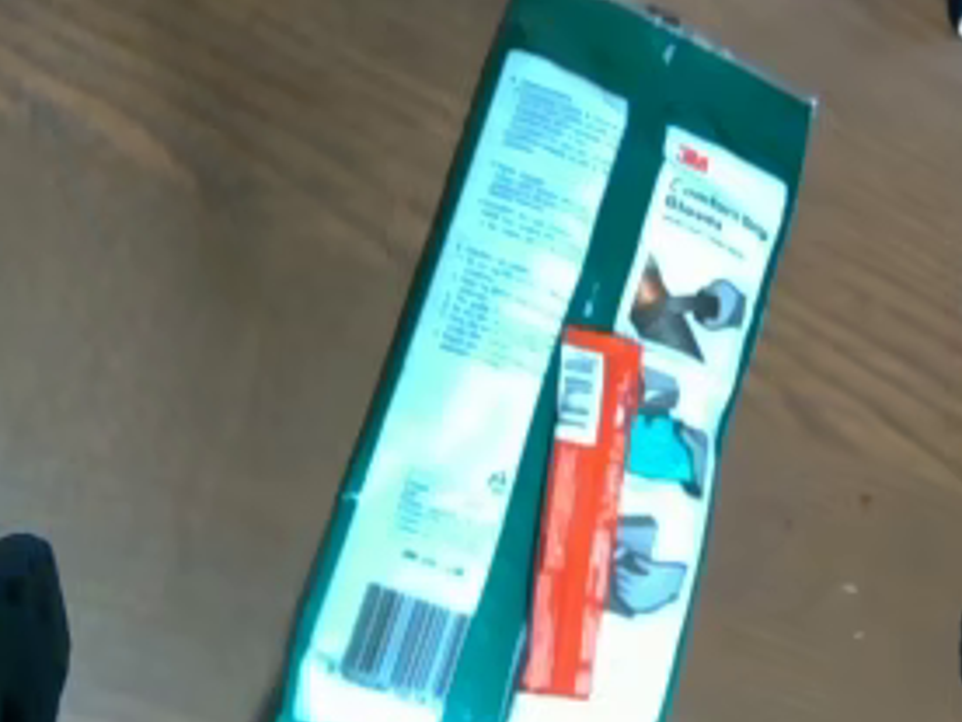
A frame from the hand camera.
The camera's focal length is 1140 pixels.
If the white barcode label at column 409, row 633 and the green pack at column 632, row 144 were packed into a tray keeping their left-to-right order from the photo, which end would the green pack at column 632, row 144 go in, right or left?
right
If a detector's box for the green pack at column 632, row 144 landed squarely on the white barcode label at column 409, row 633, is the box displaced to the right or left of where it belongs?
left
